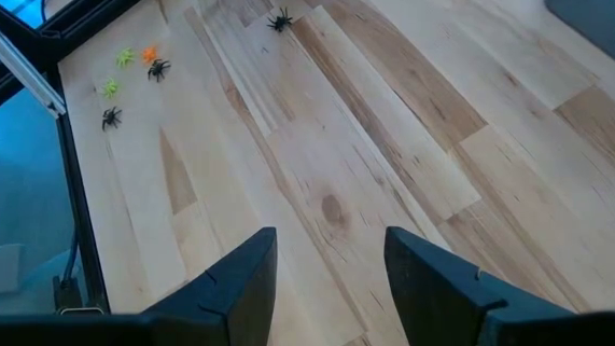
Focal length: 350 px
Query: Identify whichever of the point at (51, 234) and the point at (67, 93) lies farther from the camera. Use a full sentence.
Result: Between the point at (51, 234) and the point at (67, 93), the more distant from the lens is the point at (67, 93).
Query: How far off is the point at (256, 45) from whoever took this picture? No need to be exact. Use a full sentence.
Result: From where the picture was taken, the point at (256, 45) is about 42 centimeters away.
Query: what's the gap in depth from the point at (395, 264) to the point at (331, 94)
No need to be exact. Use a full sentence.
Result: The point at (331, 94) is farther from the camera than the point at (395, 264) by 27 centimeters.
Query: I need to know which is nearer the camera, the point at (317, 261) or the point at (133, 106). Use a full sentence.
Result: In this photo, of the point at (317, 261) and the point at (133, 106), the one closer to the camera is the point at (317, 261).
Query: How far do you reckon the point at (133, 106) is from the point at (256, 45)? No need to be exact. Use a full sentence.
Result: The point at (133, 106) and the point at (256, 45) sit about 18 centimeters from each other.
Query: Judging from the image, how far is the point at (395, 264) from the point at (51, 234)? No need to be exact. Use a full sentence.
Result: The distance of the point at (395, 264) from the point at (51, 234) is about 47 centimeters.
Query: I need the actual distance from the point at (317, 261) to the point at (67, 93), not the on-screen one. No need to be exact. Use a full sentence.
Result: The point at (317, 261) and the point at (67, 93) sit about 46 centimeters from each other.
